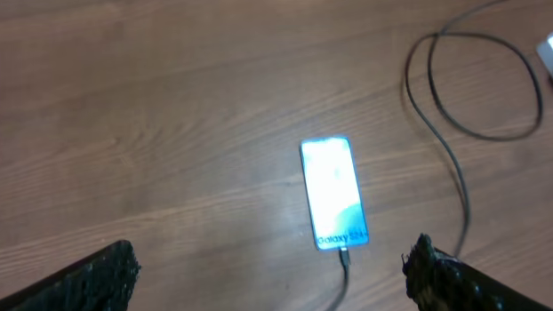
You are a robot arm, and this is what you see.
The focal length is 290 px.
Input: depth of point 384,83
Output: Close to 476 millimetres.
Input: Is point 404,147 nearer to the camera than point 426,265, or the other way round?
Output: Point 426,265 is the nearer one.
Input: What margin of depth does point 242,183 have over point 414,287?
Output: Just about 323 millimetres.
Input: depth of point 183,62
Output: I'd say 470 millimetres.
